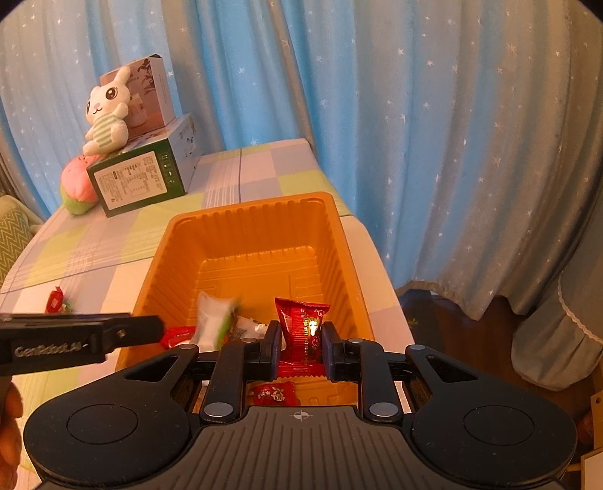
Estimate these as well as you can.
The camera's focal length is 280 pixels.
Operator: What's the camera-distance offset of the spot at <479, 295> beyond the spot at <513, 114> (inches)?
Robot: The gap is 17.2 in.
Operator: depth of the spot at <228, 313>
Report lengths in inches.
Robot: It's 10.3 in away.
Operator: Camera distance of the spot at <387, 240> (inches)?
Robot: Estimated at 37.1 in.
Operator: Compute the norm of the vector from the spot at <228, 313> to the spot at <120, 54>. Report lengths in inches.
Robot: Straight line: 35.4 in.
